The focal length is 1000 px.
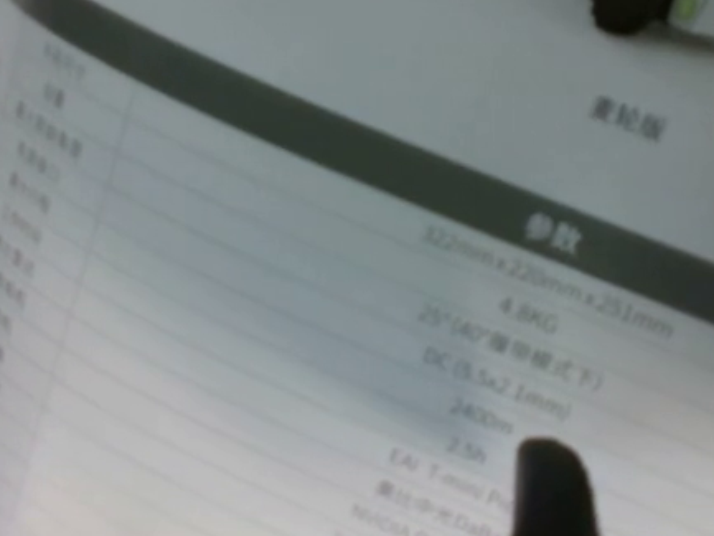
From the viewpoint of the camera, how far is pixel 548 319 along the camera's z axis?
5.09 inches

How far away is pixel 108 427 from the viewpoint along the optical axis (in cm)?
15.9

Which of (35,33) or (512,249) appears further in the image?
(35,33)

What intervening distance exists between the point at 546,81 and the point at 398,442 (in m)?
0.053

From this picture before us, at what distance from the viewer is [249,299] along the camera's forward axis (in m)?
0.145

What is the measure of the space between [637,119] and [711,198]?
0.013 meters

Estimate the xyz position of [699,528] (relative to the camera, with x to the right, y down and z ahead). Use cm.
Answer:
(4.4, 3.4, 12.9)

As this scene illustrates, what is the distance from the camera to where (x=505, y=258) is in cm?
13.0

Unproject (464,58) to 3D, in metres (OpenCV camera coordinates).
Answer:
(0.014, -0.027, 0.127)

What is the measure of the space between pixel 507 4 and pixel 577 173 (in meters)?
0.023

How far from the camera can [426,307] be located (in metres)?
0.135

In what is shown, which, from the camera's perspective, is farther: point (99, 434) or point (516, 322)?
point (99, 434)

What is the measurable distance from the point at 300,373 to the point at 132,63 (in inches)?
2.04

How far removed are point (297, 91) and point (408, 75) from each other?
1.6 cm

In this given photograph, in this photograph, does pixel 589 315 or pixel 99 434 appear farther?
pixel 99 434

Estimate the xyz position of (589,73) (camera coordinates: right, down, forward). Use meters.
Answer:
(0.029, -0.024, 0.122)

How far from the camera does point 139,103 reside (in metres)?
0.149

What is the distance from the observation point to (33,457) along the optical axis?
16.6 centimetres

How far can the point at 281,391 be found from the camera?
5.72 inches

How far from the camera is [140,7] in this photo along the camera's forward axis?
0.147 meters

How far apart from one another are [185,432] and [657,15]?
9.0cm
